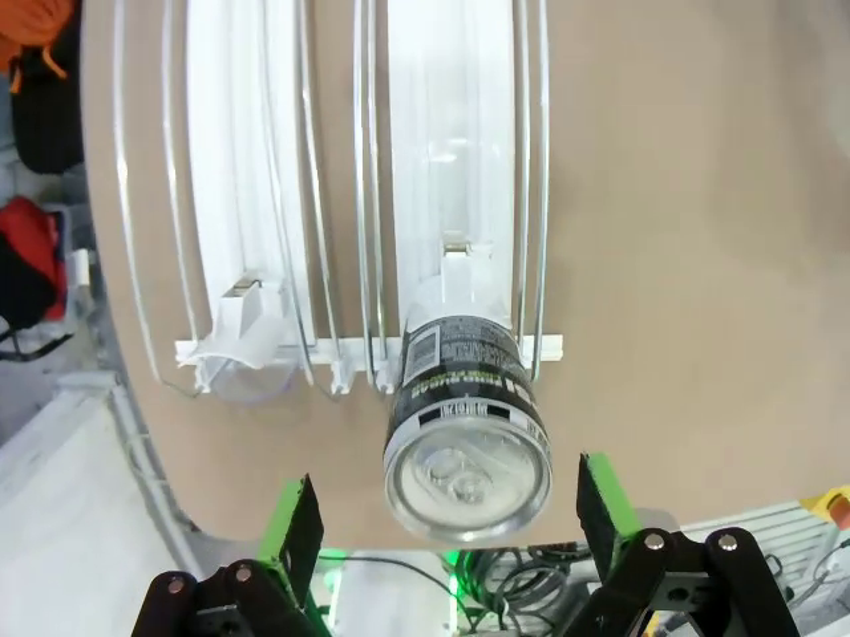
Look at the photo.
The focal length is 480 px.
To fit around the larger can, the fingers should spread 4.9 centimeters.
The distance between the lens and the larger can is 14.4 centimeters.
